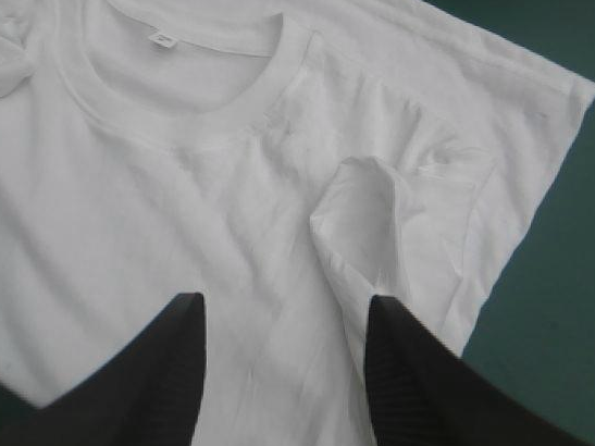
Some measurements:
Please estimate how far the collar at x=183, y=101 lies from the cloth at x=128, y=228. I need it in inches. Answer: around 3.4in
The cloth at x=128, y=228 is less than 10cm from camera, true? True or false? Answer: false
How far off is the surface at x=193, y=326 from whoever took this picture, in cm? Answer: around 10.6cm
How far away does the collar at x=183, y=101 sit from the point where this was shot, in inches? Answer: around 13.2in
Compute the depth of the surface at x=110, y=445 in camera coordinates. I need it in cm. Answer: around 6.5cm
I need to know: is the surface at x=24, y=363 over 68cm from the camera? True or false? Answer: false
